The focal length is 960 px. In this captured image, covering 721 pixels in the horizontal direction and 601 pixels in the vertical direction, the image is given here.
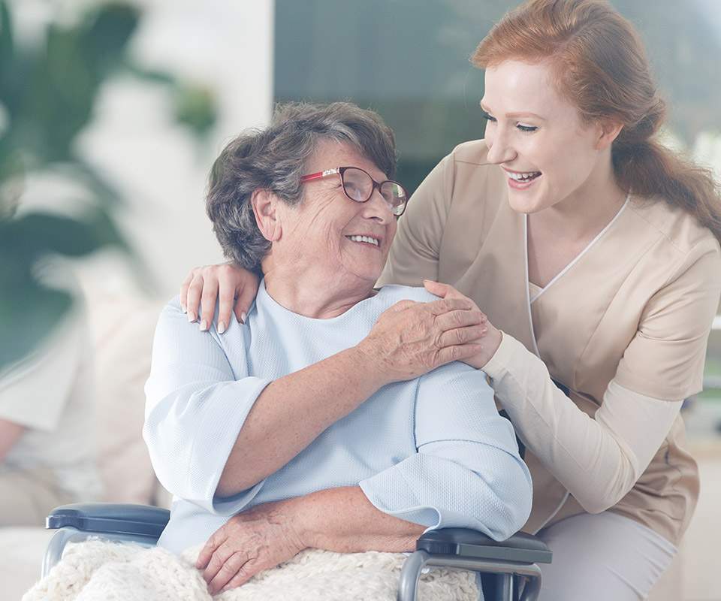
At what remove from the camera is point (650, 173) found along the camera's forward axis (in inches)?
75.4

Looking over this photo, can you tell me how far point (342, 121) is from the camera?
1769mm

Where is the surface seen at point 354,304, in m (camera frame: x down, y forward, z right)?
(0.01, 1.77, -0.01)

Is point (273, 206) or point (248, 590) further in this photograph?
point (273, 206)

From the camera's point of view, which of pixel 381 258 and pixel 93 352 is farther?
pixel 93 352

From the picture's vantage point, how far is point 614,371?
192cm

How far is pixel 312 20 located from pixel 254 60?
1.11 feet

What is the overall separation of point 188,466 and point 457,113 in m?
3.01

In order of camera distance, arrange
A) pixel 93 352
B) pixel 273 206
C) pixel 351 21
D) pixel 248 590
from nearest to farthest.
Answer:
1. pixel 248 590
2. pixel 273 206
3. pixel 93 352
4. pixel 351 21

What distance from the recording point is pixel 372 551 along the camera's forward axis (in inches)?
59.4

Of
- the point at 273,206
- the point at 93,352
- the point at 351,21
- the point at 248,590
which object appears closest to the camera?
the point at 248,590

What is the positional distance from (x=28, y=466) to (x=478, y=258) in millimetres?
1525

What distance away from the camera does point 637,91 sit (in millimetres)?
1772

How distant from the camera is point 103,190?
4391 millimetres

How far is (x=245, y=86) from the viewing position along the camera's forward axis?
14.7 feet

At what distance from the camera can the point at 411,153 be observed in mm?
4078

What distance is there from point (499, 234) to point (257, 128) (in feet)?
1.76

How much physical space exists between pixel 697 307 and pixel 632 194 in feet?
0.86

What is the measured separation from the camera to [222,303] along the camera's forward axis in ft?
5.60

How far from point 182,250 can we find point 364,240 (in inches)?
113

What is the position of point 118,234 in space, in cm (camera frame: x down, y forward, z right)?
(-30, 439, -111)

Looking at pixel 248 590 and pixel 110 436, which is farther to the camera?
pixel 110 436

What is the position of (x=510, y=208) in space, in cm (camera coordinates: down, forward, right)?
(-19, 197, 31)
